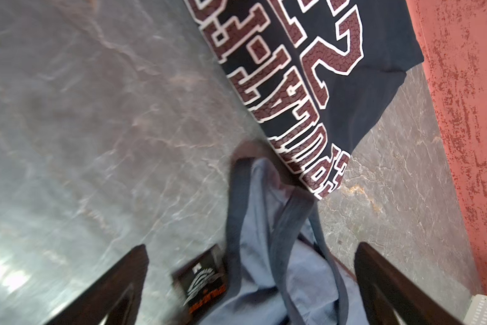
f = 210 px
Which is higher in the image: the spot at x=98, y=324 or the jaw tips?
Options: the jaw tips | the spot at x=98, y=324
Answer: the jaw tips
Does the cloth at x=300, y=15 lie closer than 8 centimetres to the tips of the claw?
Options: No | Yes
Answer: No
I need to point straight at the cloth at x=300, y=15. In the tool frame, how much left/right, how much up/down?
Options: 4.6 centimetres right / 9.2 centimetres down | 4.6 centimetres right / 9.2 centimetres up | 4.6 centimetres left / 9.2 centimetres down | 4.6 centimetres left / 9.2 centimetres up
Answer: 4.6 centimetres right / 9.2 centimetres up
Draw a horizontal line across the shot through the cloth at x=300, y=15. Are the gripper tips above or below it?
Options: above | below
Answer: below
